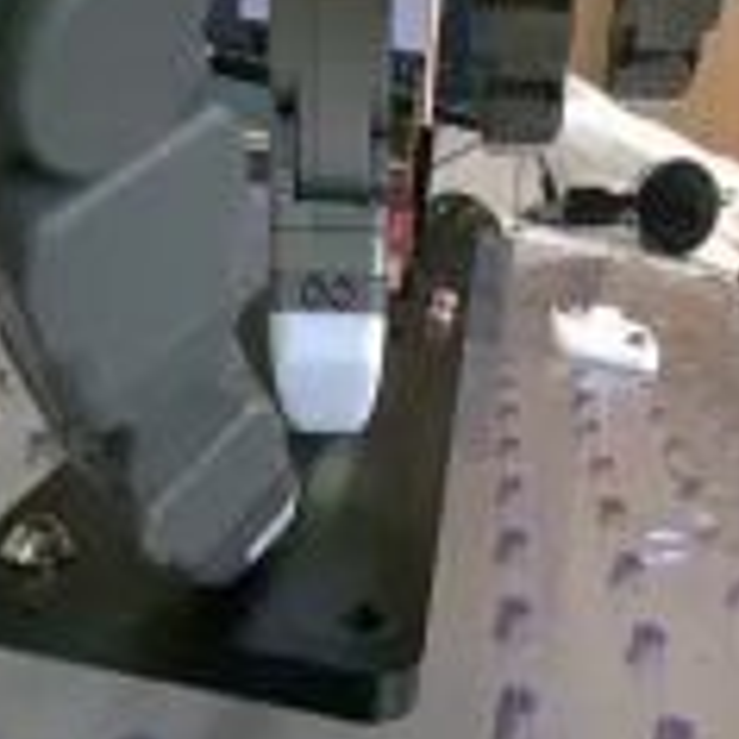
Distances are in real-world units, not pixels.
The vector from the spot at pixel 729,234 to the spot at pixel 735,46 has a length of 154.0 centimetres.
Given the spot at pixel 172,253 and the spot at pixel 648,284, the farther one from the lens is the spot at pixel 648,284.
The spot at pixel 310,435 is more remote from the camera than the spot at pixel 203,197 by 7.9 centimetres.
The spot at pixel 735,46 has a depth from the camera of 250.3 centimetres.
The spot at pixel 729,234 lies at roughly 120.4 centimetres from the camera.
Measured from the camera, the spot at pixel 585,178 is 121.2 centimetres away.
Straight-line distance, the spot at pixel 203,197 to the spot at pixel 585,178: 119.3 centimetres.
